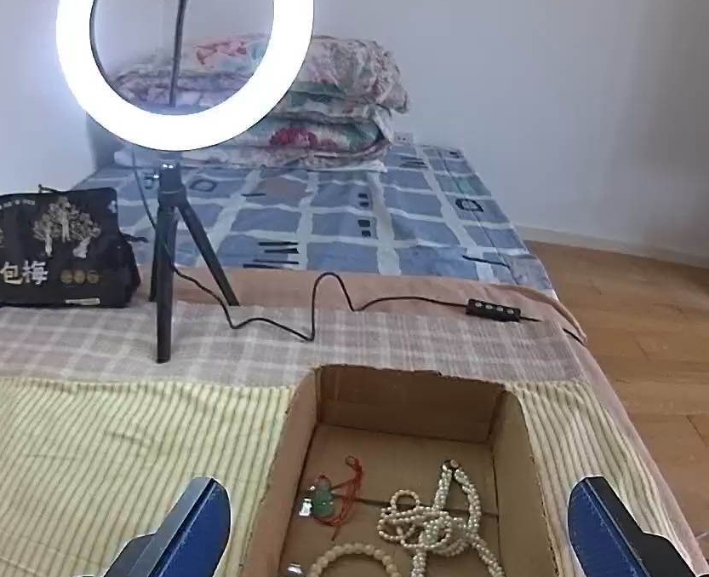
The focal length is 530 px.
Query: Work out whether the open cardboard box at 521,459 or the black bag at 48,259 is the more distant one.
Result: black bag
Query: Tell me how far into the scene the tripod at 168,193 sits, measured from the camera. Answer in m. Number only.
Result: 0.519
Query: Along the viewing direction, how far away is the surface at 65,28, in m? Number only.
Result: 0.414
